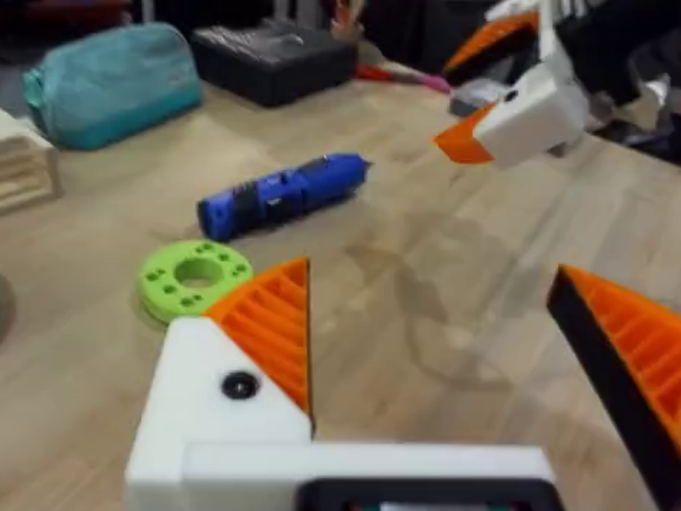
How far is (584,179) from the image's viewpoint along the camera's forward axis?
72.9 cm

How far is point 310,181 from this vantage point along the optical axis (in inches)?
20.02

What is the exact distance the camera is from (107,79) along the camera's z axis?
1.824 ft

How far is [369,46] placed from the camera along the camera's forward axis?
98.0 cm

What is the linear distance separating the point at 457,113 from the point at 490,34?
0.439 meters

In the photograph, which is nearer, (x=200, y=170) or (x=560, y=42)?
(x=560, y=42)

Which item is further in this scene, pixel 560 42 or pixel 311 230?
pixel 311 230

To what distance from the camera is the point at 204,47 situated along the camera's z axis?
73.7 centimetres

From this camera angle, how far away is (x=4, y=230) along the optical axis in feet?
1.400

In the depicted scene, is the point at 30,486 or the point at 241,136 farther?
the point at 241,136

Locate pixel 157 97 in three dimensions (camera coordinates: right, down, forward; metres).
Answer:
(-0.222, -0.191, 0.620)

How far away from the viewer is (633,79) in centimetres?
31.7

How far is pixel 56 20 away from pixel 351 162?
1.370 m

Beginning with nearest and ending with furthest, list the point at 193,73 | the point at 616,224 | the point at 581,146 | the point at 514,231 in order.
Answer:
the point at 514,231
the point at 616,224
the point at 193,73
the point at 581,146

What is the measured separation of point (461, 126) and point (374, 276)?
0.521 feet

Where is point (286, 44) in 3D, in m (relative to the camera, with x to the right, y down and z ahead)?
(-0.081, -0.313, 0.773)

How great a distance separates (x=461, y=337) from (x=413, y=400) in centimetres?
8.5

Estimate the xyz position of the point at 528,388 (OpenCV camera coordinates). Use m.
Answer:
(0.141, 0.100, 0.400)

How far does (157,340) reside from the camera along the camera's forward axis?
365mm

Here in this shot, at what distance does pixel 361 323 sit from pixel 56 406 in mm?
225

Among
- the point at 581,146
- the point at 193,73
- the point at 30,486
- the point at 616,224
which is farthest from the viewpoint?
the point at 581,146

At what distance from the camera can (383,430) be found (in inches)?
13.51

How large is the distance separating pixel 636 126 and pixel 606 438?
1406 millimetres
